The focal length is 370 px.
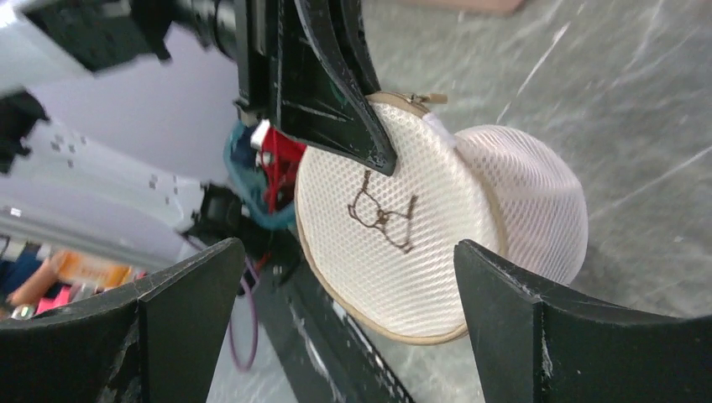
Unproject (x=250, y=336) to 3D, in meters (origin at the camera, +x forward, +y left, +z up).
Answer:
(0.552, 0.171, -0.207)

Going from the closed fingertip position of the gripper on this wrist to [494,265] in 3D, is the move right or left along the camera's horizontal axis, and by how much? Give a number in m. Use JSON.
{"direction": "right", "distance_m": 0.044}

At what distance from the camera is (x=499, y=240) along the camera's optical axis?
0.186m

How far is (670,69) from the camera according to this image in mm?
329

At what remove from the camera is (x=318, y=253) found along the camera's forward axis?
0.277 meters

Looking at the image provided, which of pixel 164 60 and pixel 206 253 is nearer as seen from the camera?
pixel 206 253

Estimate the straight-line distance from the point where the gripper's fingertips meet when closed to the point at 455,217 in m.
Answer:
0.073

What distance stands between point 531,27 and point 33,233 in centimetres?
90.4

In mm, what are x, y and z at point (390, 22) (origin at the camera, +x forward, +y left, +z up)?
(683, -53, 334)

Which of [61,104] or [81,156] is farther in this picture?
[61,104]

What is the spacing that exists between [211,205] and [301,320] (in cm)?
20.6

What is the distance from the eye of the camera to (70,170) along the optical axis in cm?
41.4

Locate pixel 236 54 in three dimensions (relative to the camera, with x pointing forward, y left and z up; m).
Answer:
(0.228, 0.080, 0.091)

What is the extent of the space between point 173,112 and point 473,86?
1.904ft

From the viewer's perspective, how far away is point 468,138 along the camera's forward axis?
20.6 cm

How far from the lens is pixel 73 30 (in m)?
0.242

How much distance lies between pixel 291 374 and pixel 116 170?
13.21 inches

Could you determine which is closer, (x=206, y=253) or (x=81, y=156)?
(x=206, y=253)

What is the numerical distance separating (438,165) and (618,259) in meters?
0.205

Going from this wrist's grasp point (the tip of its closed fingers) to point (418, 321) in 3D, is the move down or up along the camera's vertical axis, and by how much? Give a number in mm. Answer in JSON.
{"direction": "down", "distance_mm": 58}

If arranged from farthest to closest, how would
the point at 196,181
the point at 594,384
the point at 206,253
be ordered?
the point at 196,181
the point at 206,253
the point at 594,384

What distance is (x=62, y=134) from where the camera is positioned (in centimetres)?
41.6

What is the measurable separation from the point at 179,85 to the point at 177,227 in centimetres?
35.3

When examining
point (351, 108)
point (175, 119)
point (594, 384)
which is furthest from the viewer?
point (175, 119)

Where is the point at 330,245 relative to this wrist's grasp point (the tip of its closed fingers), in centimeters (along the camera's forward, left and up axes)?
(12.0, 1.8, -1.5)

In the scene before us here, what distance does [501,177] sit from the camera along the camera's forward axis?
19.8 cm

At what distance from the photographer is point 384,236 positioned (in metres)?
0.237
